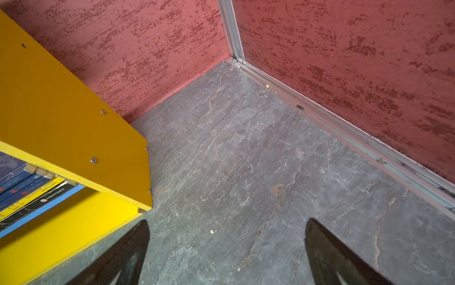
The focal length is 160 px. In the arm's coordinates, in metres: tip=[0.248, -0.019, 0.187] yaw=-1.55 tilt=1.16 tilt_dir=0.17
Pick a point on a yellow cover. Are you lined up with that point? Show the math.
Yellow cover: pixel (48, 186)
Going straight down, the gripper lands at: (265, 255)
Error right in the image ≈ -0.243 m
Error up in the image ≈ 0.065 m
Image right, in the arm's axes = (cos(yaw), sin(yaw)) = (cos(-1.55), sin(-1.55)) = (0.021, -1.000)
Image up, in the arm's axes = (-sin(yaw), cos(yaw)) = (1.000, 0.021)
Move = error right × image right + error up × image up = -0.243 × (0.021, -1.000) + 0.065 × (1.000, 0.021) = (0.060, 0.244) m
Goal = tip + move = (0.248, -0.019) + (0.060, 0.244) = (0.308, 0.225) m
Length of the move = √(0.060² + 0.244²) = 0.251 m
Lined up (within 0.02 m)? 0.251 ≥ 0.02, so no
